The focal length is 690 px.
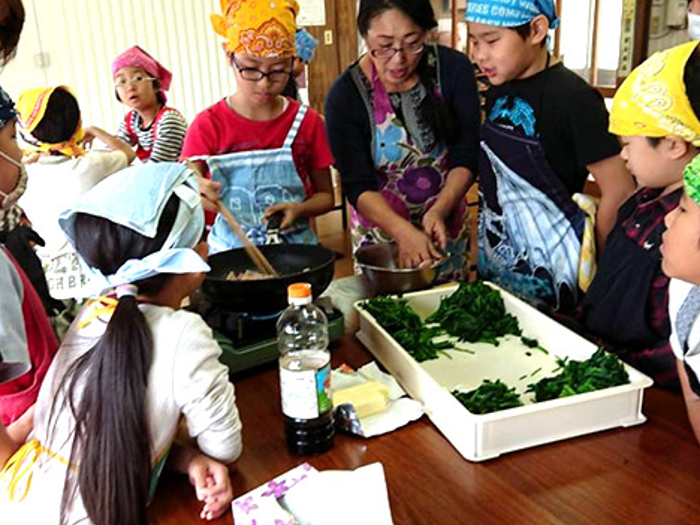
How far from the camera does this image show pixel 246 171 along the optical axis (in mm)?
2061

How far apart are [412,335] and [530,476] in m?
0.44

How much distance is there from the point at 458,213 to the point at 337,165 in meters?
0.41

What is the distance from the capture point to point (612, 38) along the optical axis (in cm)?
447

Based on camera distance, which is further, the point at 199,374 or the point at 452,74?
the point at 452,74

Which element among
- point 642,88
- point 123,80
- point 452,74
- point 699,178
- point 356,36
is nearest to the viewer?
point 699,178

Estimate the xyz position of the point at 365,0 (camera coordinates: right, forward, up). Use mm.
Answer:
(43, 1867, 721)

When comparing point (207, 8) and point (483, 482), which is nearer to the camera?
point (483, 482)

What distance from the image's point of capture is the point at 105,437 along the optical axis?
98 centimetres

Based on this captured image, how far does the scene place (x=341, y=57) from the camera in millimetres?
6170

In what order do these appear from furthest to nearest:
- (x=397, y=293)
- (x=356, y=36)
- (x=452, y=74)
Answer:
(x=356, y=36)
(x=452, y=74)
(x=397, y=293)

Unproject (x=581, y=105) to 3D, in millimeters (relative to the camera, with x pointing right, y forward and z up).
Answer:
(540, 1579, 367)

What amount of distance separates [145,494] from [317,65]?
5513 millimetres

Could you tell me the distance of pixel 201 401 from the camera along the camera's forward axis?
103 cm

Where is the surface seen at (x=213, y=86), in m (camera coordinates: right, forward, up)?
(-1.14, 5.69, 1.47)

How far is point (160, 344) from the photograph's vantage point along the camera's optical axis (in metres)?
1.02

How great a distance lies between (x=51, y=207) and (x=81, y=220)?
163 cm

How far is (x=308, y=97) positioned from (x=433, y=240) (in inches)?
178

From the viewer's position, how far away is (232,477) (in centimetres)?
108

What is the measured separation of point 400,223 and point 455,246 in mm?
350

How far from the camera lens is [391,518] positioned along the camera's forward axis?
0.94 m

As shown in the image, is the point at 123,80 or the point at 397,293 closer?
the point at 397,293

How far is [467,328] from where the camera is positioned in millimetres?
1466
